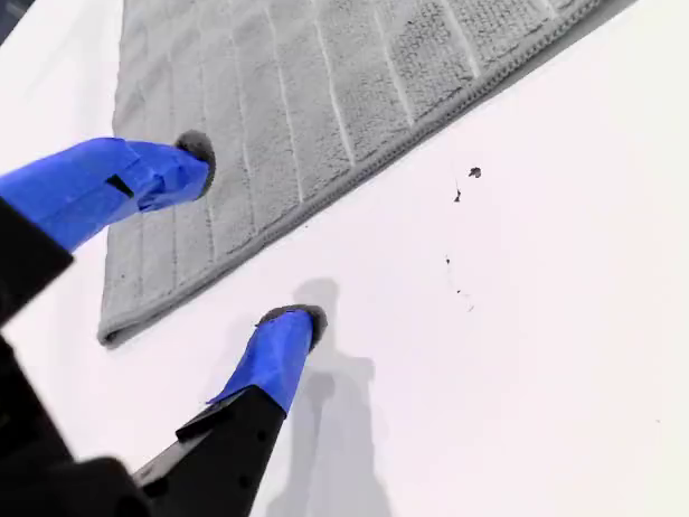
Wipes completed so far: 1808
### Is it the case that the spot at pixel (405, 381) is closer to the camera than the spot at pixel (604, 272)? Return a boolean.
False

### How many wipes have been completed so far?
1808 wipes

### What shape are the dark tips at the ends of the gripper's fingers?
The dark tips look rounded.

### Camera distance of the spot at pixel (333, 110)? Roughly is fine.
~21 centimetres

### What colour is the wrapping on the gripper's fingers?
The wrapping on the gripper's fingers is blue.

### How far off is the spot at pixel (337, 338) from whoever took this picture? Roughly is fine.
~17 centimetres

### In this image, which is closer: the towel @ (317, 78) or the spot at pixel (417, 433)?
The spot at pixel (417, 433)

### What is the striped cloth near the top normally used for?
A cloth like that is normally used for wiping or drying things.

